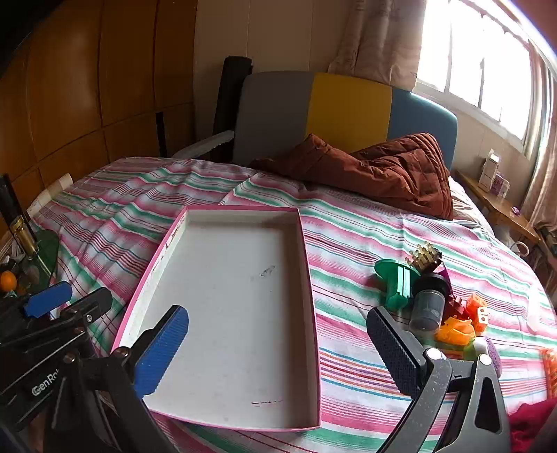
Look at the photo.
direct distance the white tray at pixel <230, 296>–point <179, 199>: 26.6 centimeters
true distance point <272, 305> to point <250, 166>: 44.4 centimeters
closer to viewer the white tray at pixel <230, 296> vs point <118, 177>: the white tray at pixel <230, 296>
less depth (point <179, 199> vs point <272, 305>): point <272, 305>
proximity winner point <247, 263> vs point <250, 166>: point <247, 263>
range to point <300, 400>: 14.9 centimeters
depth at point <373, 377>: 16.7 centimeters
